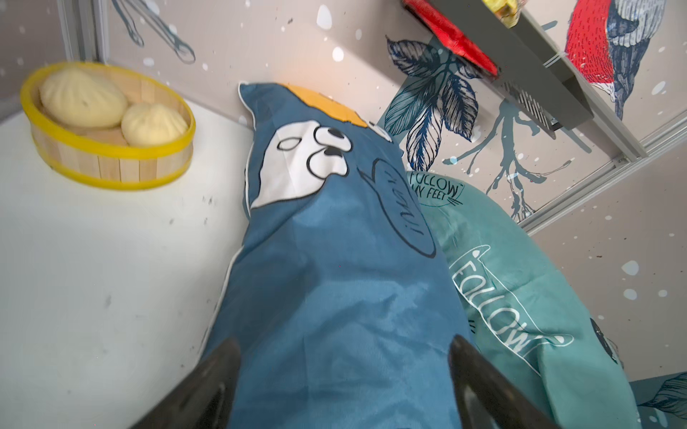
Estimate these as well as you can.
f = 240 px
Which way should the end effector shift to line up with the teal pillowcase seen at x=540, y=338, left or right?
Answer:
For the teal pillowcase seen at x=540, y=338, it's right.
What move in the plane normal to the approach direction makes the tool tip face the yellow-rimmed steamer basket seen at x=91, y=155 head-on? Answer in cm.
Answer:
Go 27.8 cm to the left and 1.9 cm up.
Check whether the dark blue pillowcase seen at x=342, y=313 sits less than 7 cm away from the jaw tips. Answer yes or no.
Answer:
no
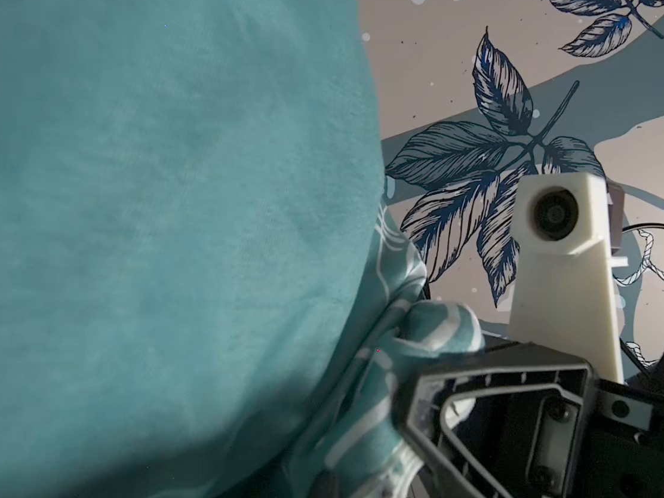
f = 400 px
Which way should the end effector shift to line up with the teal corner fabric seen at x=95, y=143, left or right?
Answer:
For the teal corner fabric seen at x=95, y=143, it's left.
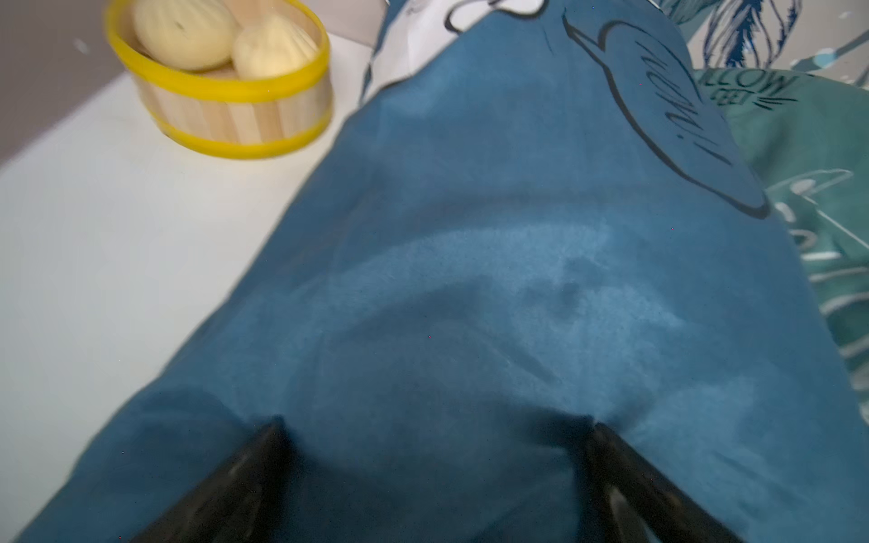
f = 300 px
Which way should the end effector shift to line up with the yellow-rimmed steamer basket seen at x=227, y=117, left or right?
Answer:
For the yellow-rimmed steamer basket, it's left.
